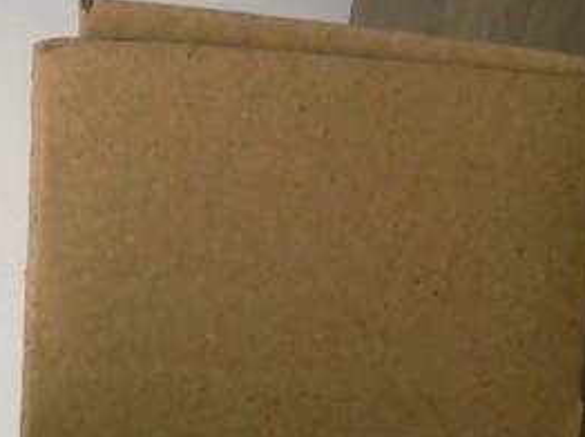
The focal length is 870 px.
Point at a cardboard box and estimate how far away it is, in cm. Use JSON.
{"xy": [313, 237], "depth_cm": 7.4}
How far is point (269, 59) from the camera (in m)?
0.073
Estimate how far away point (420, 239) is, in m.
0.075
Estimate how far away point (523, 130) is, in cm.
7.5
